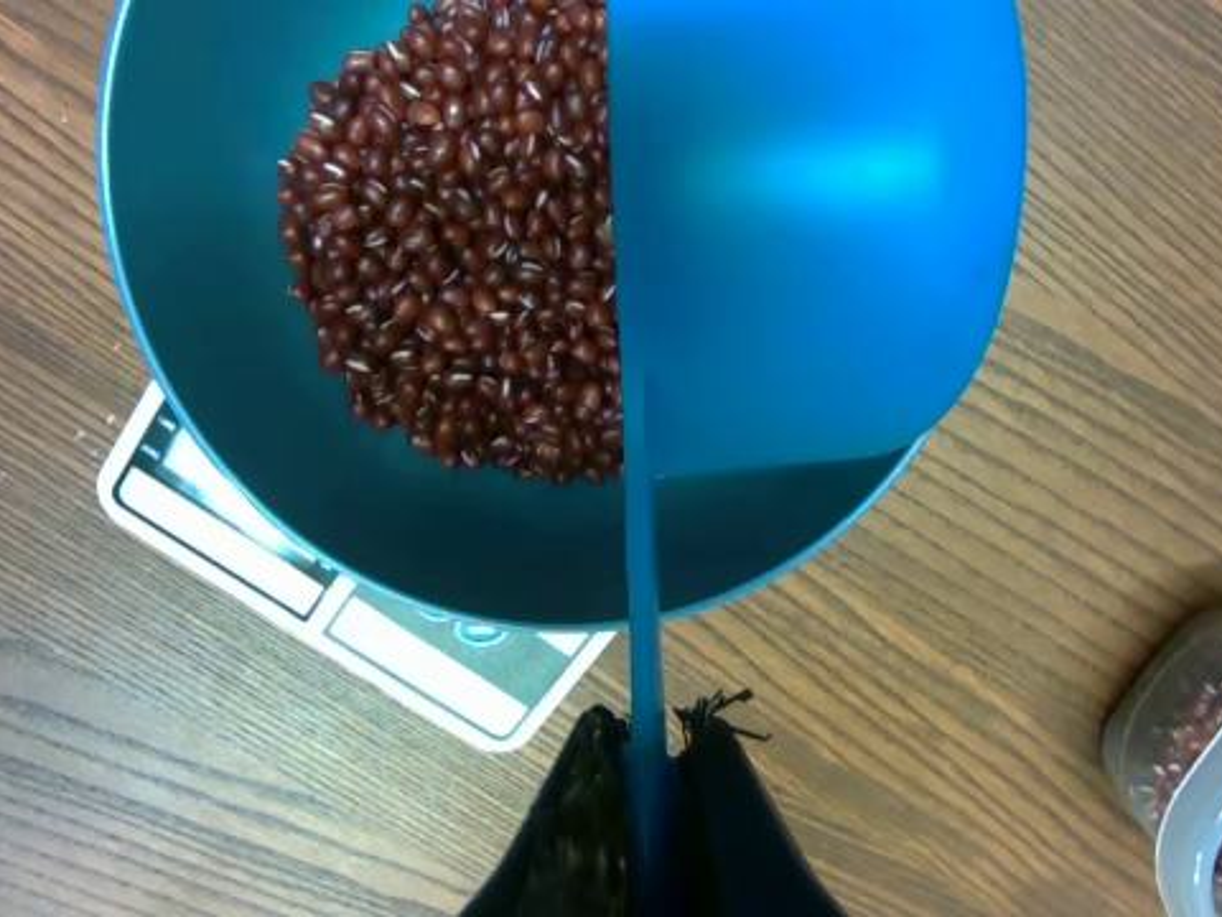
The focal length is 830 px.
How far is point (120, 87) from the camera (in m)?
0.144
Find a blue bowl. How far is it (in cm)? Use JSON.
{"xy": [495, 548], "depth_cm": 19.4}
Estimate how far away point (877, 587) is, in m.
0.282
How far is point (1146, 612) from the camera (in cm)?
29.1
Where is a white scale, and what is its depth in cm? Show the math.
Pixel: (477, 676)
Edge pixels: (112, 454), (561, 700)
Size in the image = √((561 − 112)² + (700 − 454)²) = 512 px
Physical size ≈ 15.2 cm
Distance = focal length × physical size ÷ size in the image = 830 × 15.2 ÷ 512 = 24.6 cm
